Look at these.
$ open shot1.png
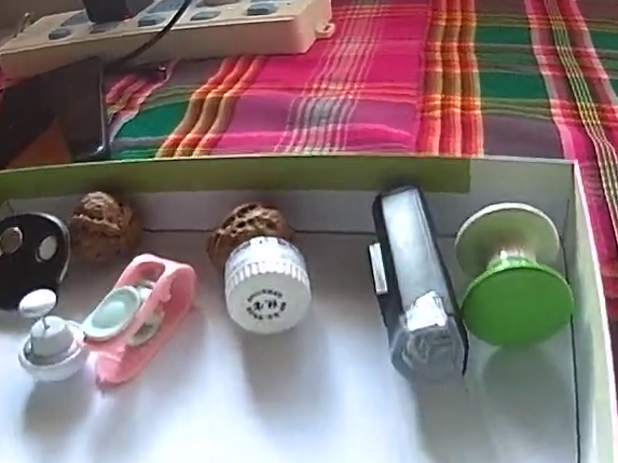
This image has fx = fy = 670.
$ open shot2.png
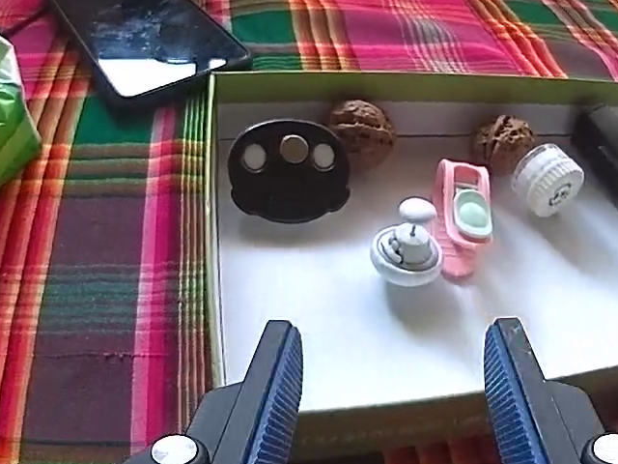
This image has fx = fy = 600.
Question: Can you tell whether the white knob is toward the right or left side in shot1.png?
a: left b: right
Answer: a

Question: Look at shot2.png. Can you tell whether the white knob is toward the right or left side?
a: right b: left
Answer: a

